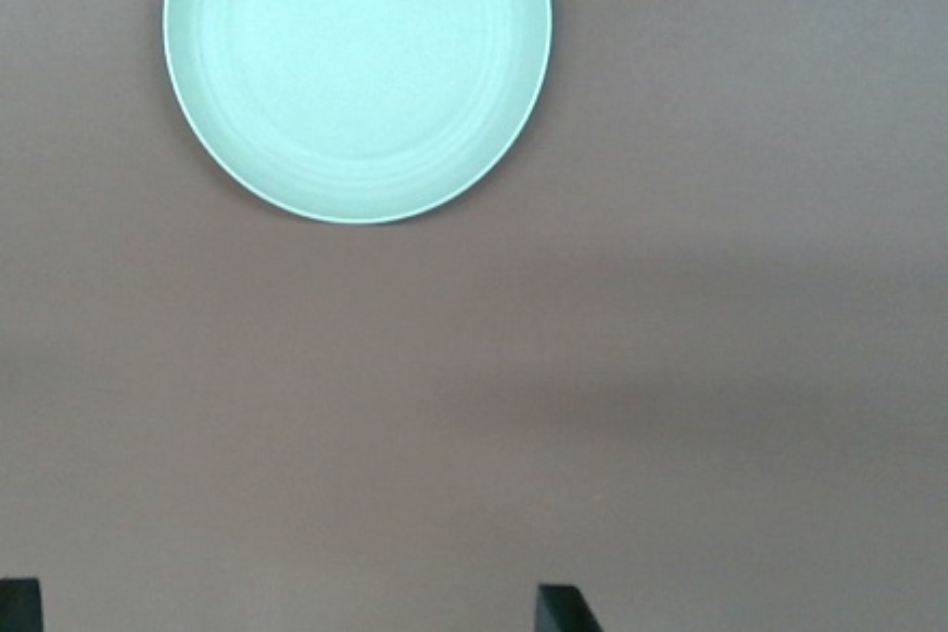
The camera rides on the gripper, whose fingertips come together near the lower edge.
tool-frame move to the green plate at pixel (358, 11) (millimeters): 18 right, 191 up and 362 forward
